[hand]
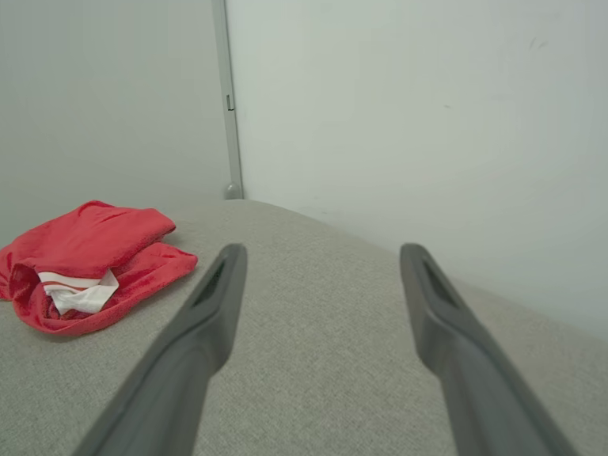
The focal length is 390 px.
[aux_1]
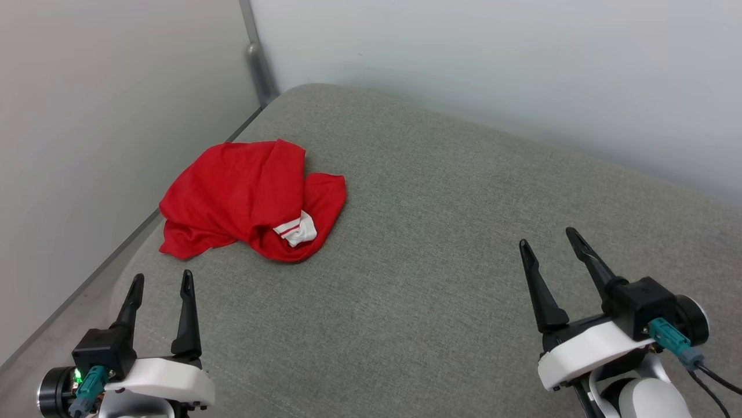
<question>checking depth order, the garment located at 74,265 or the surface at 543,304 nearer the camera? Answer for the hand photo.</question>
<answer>the garment located at 74,265</answer>
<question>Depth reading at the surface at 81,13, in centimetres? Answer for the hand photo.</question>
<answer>68.5 cm</answer>
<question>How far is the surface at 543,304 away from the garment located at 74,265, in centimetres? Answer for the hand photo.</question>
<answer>58.9 cm</answer>
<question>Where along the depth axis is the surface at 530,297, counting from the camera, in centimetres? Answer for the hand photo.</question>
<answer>54.5 cm</answer>
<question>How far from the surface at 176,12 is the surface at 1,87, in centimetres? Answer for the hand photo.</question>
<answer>34.8 cm</answer>
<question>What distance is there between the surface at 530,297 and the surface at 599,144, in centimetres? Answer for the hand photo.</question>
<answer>22.9 cm</answer>
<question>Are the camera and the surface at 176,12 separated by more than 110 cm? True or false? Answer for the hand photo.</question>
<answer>false</answer>
